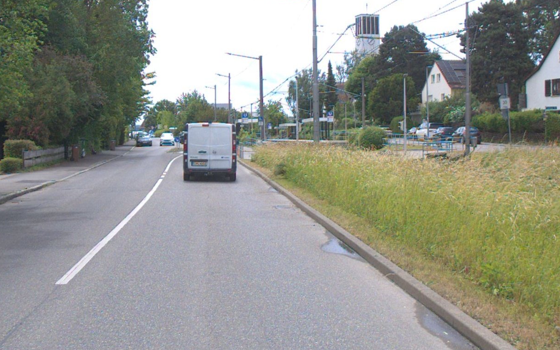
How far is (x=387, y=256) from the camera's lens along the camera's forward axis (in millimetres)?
9087

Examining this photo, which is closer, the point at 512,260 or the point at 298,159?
the point at 512,260

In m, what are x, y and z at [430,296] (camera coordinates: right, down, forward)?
(1.40, 1.08, 7.17)

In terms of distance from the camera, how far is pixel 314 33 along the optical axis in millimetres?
40399

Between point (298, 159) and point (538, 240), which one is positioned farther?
point (298, 159)

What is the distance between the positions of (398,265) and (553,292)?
238cm

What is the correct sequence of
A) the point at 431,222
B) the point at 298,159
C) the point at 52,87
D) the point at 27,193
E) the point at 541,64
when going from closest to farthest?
the point at 431,222 < the point at 27,193 < the point at 298,159 < the point at 52,87 < the point at 541,64

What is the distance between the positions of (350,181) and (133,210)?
462 centimetres

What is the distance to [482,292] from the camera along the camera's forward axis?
717 centimetres

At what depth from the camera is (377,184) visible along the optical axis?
1465 cm

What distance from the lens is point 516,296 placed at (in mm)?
6933

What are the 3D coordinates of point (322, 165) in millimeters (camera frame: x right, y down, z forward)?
(1160, -266, 20511)

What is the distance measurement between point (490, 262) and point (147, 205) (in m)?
10.1

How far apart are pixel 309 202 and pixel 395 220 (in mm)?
5430

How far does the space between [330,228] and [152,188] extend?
9871 millimetres

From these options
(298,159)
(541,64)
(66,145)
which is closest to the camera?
(298,159)

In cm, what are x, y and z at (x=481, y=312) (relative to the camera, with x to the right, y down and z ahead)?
(167, 109, 641)

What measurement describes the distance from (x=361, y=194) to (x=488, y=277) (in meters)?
7.18

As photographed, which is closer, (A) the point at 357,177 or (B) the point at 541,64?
(A) the point at 357,177

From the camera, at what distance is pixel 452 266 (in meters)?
8.46

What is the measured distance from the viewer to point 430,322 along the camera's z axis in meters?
6.56

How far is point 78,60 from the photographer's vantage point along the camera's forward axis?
38106 mm

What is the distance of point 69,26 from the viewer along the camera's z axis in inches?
1656
